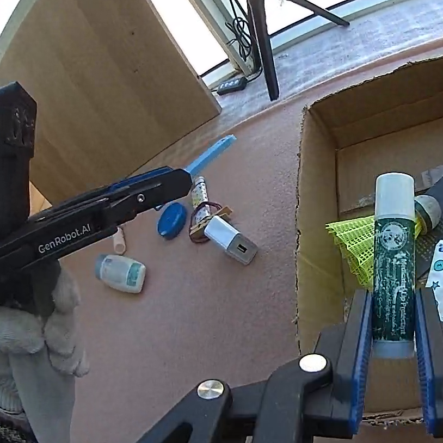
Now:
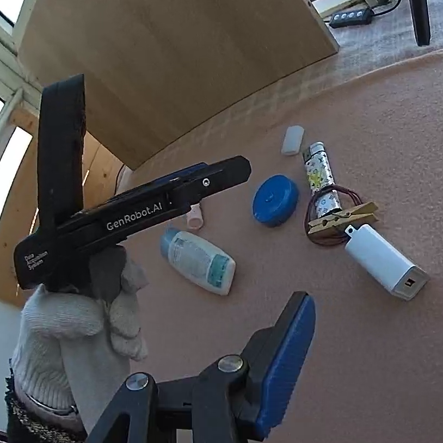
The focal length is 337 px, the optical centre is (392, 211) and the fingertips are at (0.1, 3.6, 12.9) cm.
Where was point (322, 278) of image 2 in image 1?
[198, 265]
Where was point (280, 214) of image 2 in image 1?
[174, 228]
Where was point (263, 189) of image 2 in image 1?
[164, 214]
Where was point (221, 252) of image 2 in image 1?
[136, 261]
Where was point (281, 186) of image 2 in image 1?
[175, 210]
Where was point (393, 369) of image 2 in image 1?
[237, 314]
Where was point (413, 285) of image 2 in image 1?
[246, 252]
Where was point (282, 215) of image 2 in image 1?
[176, 229]
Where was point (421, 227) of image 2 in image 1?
[256, 218]
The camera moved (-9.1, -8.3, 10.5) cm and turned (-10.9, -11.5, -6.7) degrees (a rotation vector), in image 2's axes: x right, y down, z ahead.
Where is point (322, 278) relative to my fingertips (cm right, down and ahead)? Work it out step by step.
Match in image 1: (198, 265)
Lens distortion: large, but it has little effect on this depth
Corrected for the turn = (198, 265) rotated by (10.9, 11.5, 6.7) degrees = (280, 181)
Shift in y = 181 - 278 = -97 px
Pixels from centre = 181 - 211 = -30 px
Depth = (focal length * move down - pixels from centre * move ahead) / shift = (337 * (-8.3) - (-30) * 10.5) / (-97) = (-2797.1 - (-315)) / (-97) = -2482.1 / (-97) = 25.6 cm
Right of the camera ~ -5.5 cm
Down from the camera ~ 5.2 cm
From the fingertips = (right, down, depth) - fingertips = (-5.5, 5.2, 25.6) - (0.1, 3.6, 12.9) = (-5.6, 1.6, 12.7) cm
Between the fingers? no
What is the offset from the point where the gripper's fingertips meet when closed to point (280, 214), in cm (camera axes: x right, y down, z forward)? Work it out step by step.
Match in image 1: (174, 228)
Lens distortion: large, but it has little effect on this depth
Corrected for the turn = (174, 228) rotated by (10.9, 11.5, 6.7) degrees = (261, 145)
Shift in y = 145 - 214 = -69 px
Pixels from centre = 145 - 211 = -66 px
Depth = (focal length * move down - pixels from centre * move ahead) / shift = (337 * (-8.3) - (-66) * 10.5) / (-69) = (-2797.1 - (-693)) / (-69) = -2104.1 / (-69) = 30.5 cm
Right of the camera ~ -10.6 cm
Down from the camera ~ 0.2 cm
From the fingertips = (right, down, depth) - fingertips = (-10.6, 0.2, 30.5) - (0.1, 3.6, 12.9) = (-10.7, -3.4, 17.6) cm
Between the fingers? no
